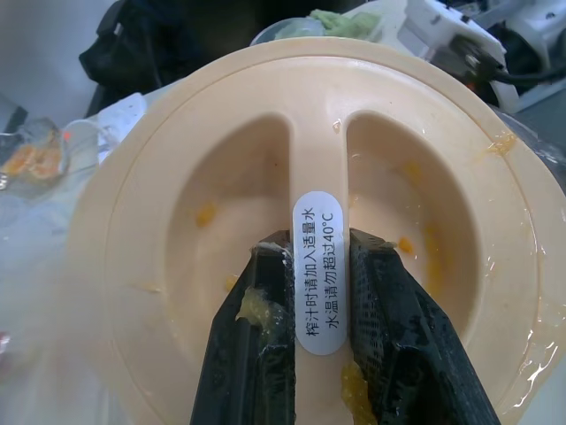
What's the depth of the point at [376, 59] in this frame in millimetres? The camera is 117 mm from the point at [376, 59].
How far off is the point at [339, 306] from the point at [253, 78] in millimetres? 77 mm
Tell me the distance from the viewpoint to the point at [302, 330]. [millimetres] The camera is 85 mm from the point at [302, 330].
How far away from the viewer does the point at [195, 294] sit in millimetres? About 109 mm from the camera.
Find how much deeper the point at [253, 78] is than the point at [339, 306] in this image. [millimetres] by 27 mm
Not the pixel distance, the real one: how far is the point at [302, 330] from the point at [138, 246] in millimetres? Around 55 mm, point to point.
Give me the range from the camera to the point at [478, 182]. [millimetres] I'd say 106 mm.
